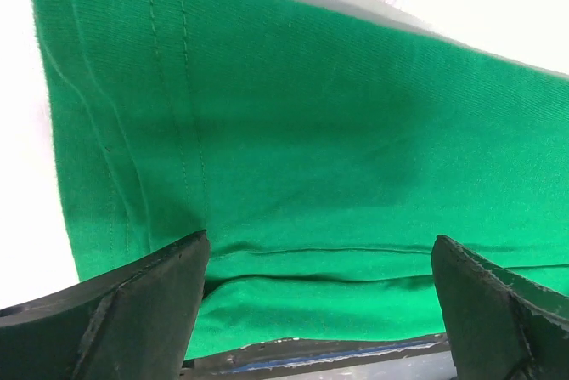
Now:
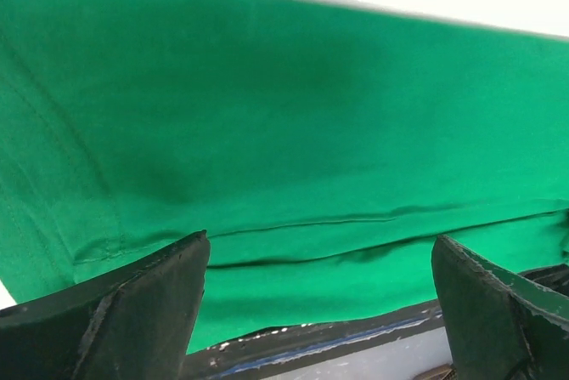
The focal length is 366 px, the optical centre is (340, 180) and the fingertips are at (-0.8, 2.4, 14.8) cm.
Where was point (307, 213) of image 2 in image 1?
[375, 240]
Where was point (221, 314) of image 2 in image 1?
[264, 322]
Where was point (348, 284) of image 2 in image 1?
[386, 307]
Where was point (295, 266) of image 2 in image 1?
[346, 285]
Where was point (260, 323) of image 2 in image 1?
[296, 333]
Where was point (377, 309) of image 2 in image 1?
[404, 332]
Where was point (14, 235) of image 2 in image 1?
[104, 228]
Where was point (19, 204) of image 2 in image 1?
[122, 201]
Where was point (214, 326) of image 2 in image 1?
[254, 332]
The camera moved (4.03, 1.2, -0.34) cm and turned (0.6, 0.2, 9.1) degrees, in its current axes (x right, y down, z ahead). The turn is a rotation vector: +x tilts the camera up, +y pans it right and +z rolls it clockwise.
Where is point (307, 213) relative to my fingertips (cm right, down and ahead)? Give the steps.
Same point in image 1: (375, 240)
Lens distortion: small
Corrected for the turn = (375, 240) rotated by (-0.6, -0.2, -9.1) degrees = (383, 238)
Shift in x = 383 - 307 = 76 px
Pixels from centre = 383 - 340 = 43 px
Depth = (focal length * move right - pixels from centre * move ahead) / shift = (366 * 4.03 - 43 * (-0.34)) / 76 = (1474.98 - (-14.62)) / 76 = 1489.6 / 76 = 19.6 cm
Right of the camera = (x - centre x) * depth / focal length = (307 - 340) * 19.6 / 366 = -1.8 cm
Down from the camera = (y - centre y) * depth / focal length = (213 - 180) * 19.6 / 366 = 1.8 cm
From the fingertips = (right, down, depth) - fingertips = (-1.8, 1.8, 19.6) - (-0.8, 2.4, 14.8) = (-1.0, -0.6, 4.8) cm
Between the fingers? no
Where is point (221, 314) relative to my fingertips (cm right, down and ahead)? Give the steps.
Same point in image 1: (264, 322)
Lens distortion: small
Corrected for the turn = (264, 322) rotated by (-0.6, -0.2, -9.1) degrees = (286, 337)
Shift in x = 286 - 221 = 65 px
Pixels from centre = 286 - 340 = -54 px
Depth = (focal length * move right - pixels from centre * move ahead) / shift = (366 * 4.03 - (-54) * (-0.34)) / 65 = (1474.98 - 18.36) / 65 = 1456.62 / 65 = 22.4 cm
Right of the camera = (x - centre x) * depth / focal length = (221 - 340) * 22.4 / 366 = -7.3 cm
Down from the camera = (y - centre y) * depth / focal length = (314 - 180) * 22.4 / 366 = 8.2 cm
From the fingertips = (right, down, depth) - fingertips = (-7.3, 8.2, 22.4) - (-0.8, 2.4, 14.8) = (-6.5, 5.8, 7.6) cm
Between the fingers? no
